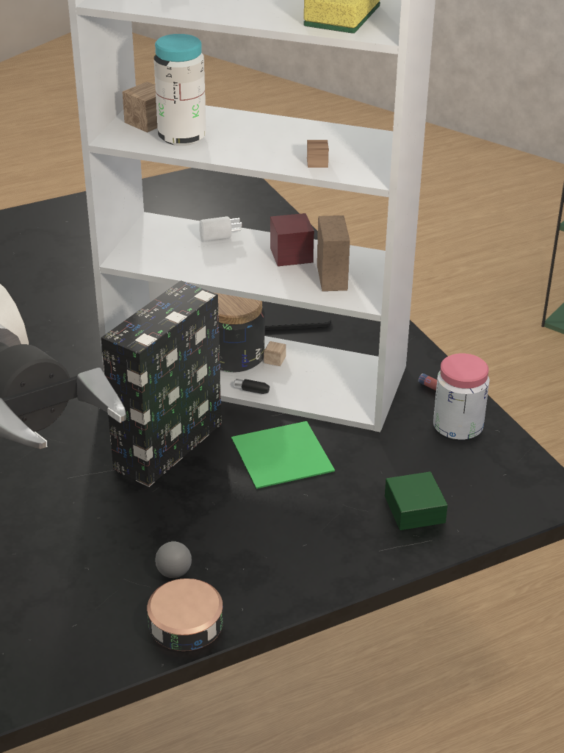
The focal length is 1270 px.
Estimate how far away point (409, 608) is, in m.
2.652
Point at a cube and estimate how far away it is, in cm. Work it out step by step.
Location: (291, 240)
Opposite edges: (289, 215), (294, 264)
Size in pixels = sqrt((294 - 289)^2 + (264 - 215)^2) = 49 px
Physical size: about 6.7 cm
Distance = focal length * physical size / size in pixels = 1270 * 6.7 / 49 = 173.7 cm
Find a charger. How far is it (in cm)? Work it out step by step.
Location: (218, 228)
Opposite edges: (200, 230), (241, 225)
Size in pixels = sqrt((241 - 200)^2 + (230 - 225)^2) = 41 px
Physical size: about 5.9 cm
Distance = focal length * physical size / size in pixels = 1270 * 5.9 / 41 = 182.8 cm
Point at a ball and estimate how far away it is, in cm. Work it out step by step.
Location: (173, 559)
Opposite edges: (165, 543), (181, 575)
Size in pixels = sqrt((181 - 165)^2 + (575 - 543)^2) = 36 px
Physical size: about 4.1 cm
Distance = focal length * physical size / size in pixels = 1270 * 4.1 / 36 = 144.6 cm
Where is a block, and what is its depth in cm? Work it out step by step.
Location: (317, 153)
Opposite edges: (317, 140), (317, 167)
Size in pixels = 167 - 140 = 27 px
Physical size: about 3.3 cm
Distance = focal length * physical size / size in pixels = 1270 * 3.3 / 27 = 155.2 cm
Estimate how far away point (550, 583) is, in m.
2.713
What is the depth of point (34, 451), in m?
1.695
